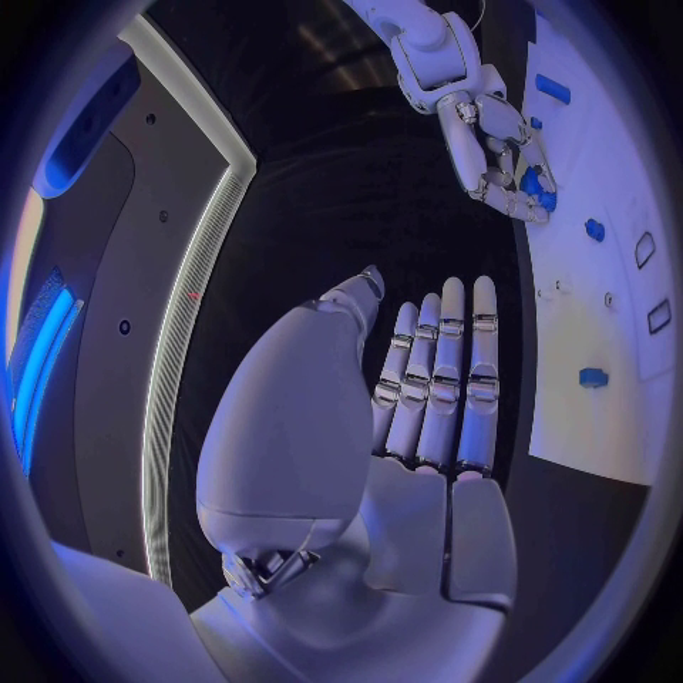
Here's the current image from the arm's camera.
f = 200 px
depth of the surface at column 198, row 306 109.7 cm.
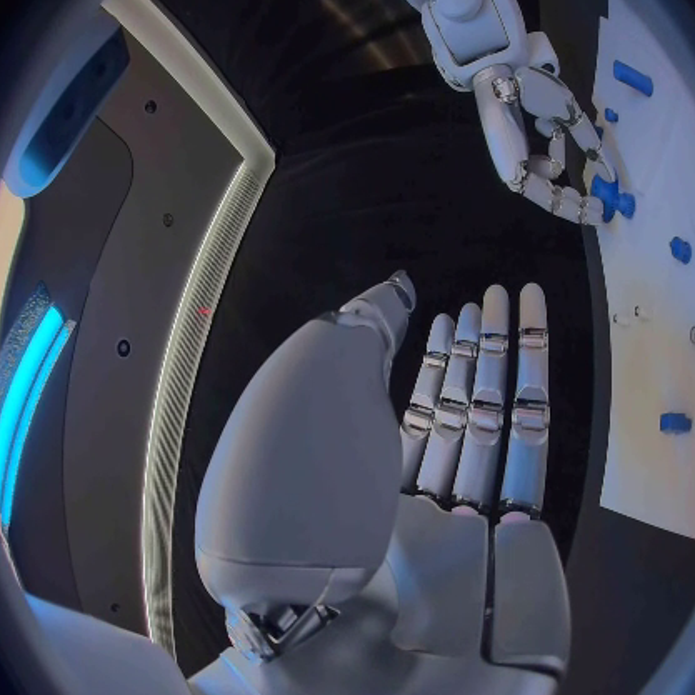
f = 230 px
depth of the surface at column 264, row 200 132.9 cm.
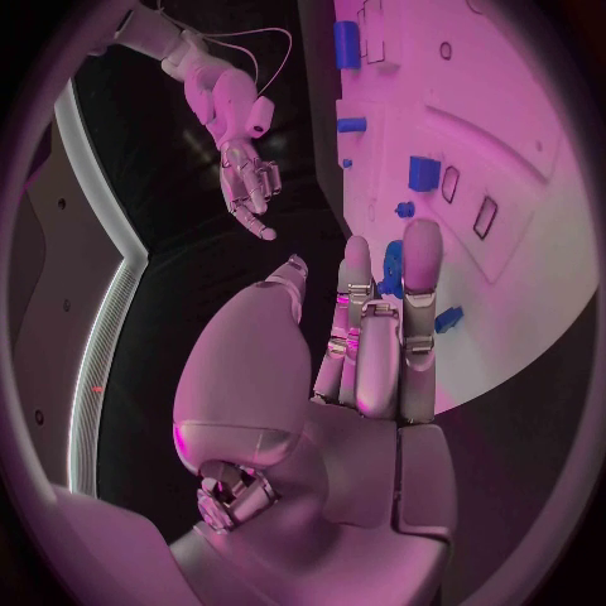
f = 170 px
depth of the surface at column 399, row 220 18.9 cm.
